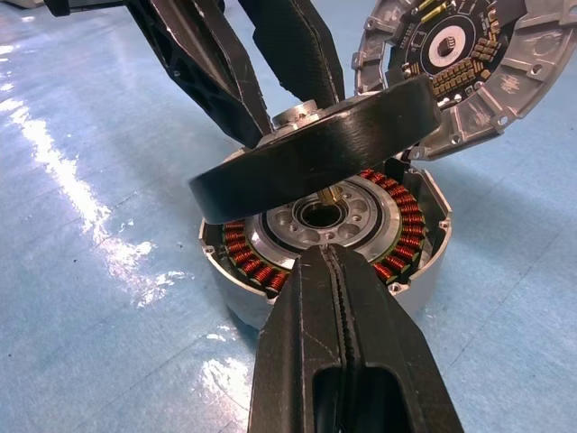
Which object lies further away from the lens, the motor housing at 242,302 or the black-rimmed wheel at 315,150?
the motor housing
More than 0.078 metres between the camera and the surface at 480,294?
yep
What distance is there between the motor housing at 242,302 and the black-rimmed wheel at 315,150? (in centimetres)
5.4 centimetres
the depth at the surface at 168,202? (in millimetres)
202 millimetres
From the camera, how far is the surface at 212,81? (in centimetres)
9.8 centimetres
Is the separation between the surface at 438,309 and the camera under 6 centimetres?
nope
